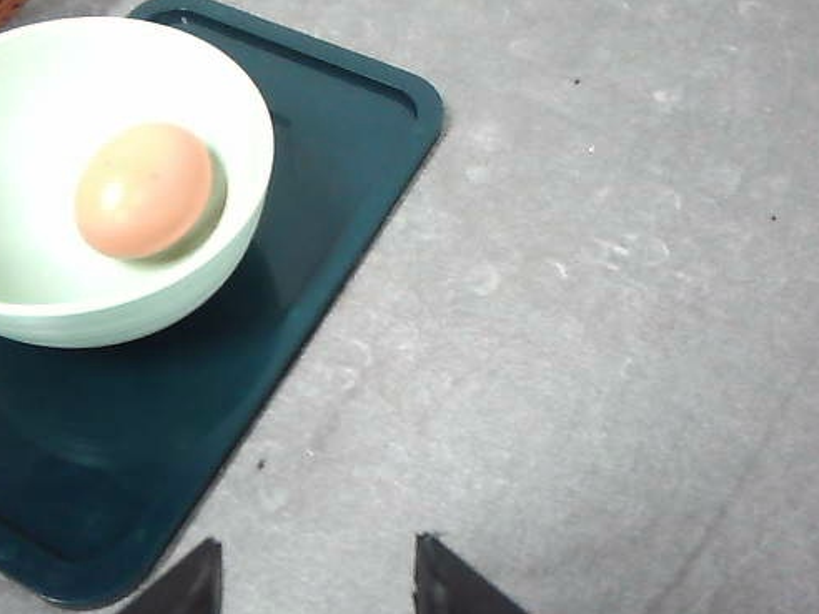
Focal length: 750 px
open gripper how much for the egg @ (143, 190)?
approximately 5.6 centimetres

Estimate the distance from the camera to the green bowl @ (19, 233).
approximately 28.5 centimetres

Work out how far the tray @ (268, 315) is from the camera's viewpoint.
approximately 28.6 centimetres

